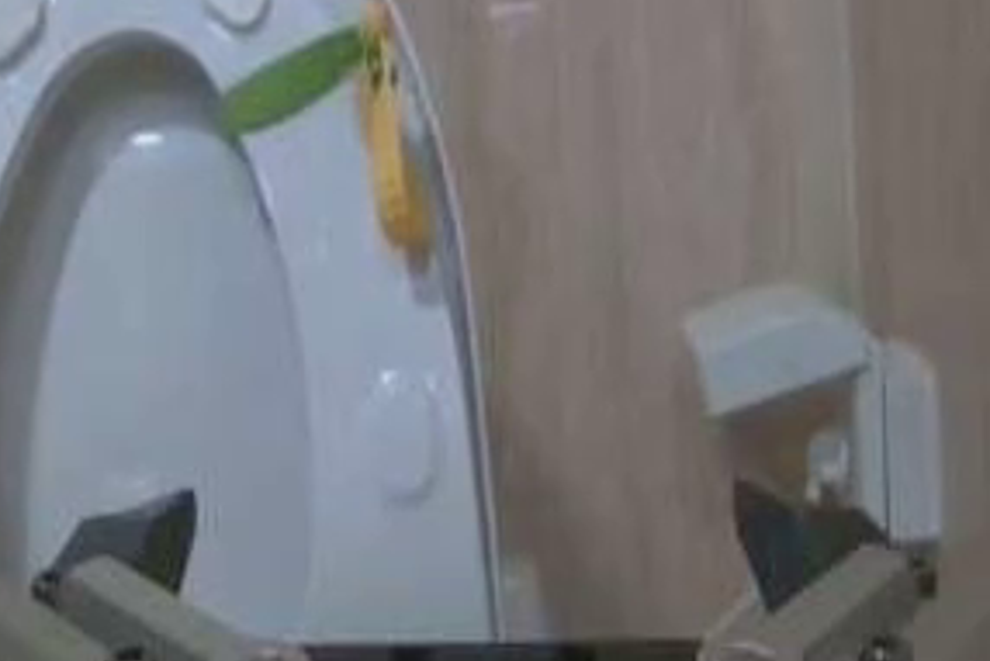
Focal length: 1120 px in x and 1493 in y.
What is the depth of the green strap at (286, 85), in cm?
58.5
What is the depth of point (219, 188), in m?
0.644
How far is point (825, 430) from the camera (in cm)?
78.8
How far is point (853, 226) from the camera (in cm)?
87.4
